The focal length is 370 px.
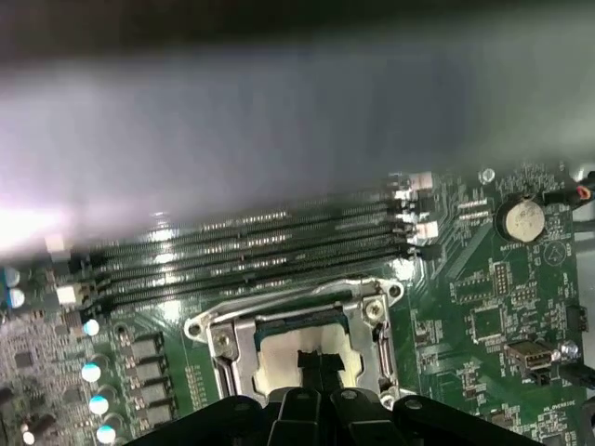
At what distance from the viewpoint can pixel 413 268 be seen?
177 millimetres

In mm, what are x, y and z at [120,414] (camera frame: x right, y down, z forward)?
(-82, 87, 169)

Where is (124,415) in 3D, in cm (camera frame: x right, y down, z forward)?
(-8.1, 8.8, 17.0)

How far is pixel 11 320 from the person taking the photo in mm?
160

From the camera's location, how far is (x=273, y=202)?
16.6 centimetres

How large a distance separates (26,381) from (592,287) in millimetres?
292

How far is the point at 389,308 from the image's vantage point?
0.177 metres

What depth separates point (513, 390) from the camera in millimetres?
189

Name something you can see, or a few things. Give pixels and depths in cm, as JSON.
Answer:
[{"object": "small flat pale silver-white cpu", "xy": [293, 353], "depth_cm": 16.7}]

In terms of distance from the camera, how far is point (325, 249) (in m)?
0.170

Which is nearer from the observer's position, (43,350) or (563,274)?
(43,350)

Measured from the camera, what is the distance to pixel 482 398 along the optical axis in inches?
7.39

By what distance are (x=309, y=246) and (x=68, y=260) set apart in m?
0.099

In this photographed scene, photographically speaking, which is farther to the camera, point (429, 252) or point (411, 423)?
point (429, 252)

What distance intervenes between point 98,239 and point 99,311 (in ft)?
0.100

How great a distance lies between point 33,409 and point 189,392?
0.069 m

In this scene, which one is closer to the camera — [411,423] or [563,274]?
[411,423]

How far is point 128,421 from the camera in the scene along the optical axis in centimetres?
17.0
